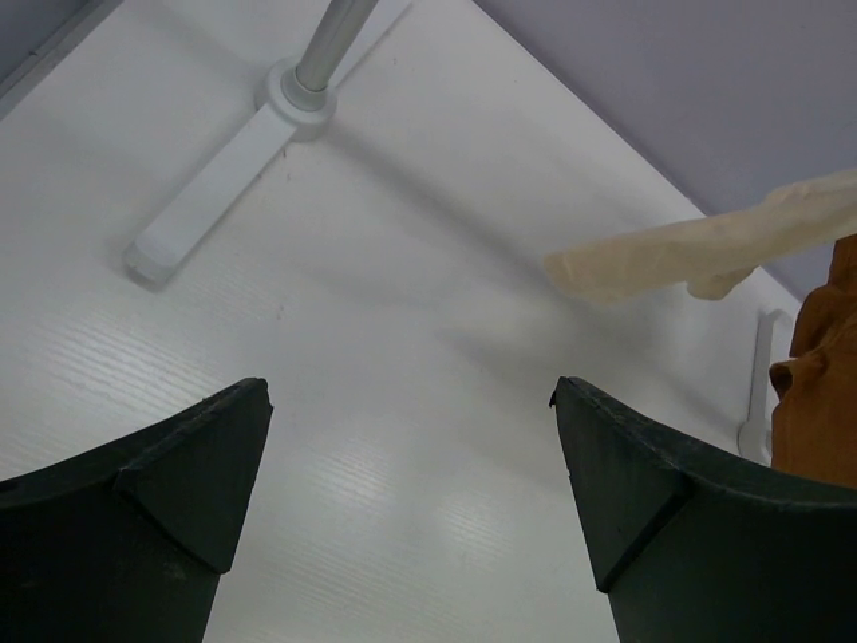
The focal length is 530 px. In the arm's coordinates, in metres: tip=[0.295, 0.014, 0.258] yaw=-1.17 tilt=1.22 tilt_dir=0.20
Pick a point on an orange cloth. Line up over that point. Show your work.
Orange cloth: pixel (813, 421)
Where the gripper would land: (252, 442)
Gap right in the picture: about 0.334 m
Gap up in the picture: about 0.012 m
Picture right, in the arm's axes = (cos(yaw), sin(yaw)) = (cos(-1.17), sin(-1.17)) = (0.390, -0.921)
Picture up, in the arm's axes = (-sin(yaw), cos(yaw)) = (0.921, 0.390)
Move = gap right * picture right + gap up * picture up = 0.334 * (0.390, -0.921) + 0.012 * (0.921, 0.390) = (0.141, -0.303) m
Target = tip + move = (0.295, 0.014) + (0.141, -0.303) = (0.436, -0.289) m
Length of the move = sqrt(0.141^2 + (-0.303)^2) = 0.334 m
Lined up already (within 0.02 m)? 0.334 >= 0.02, so no
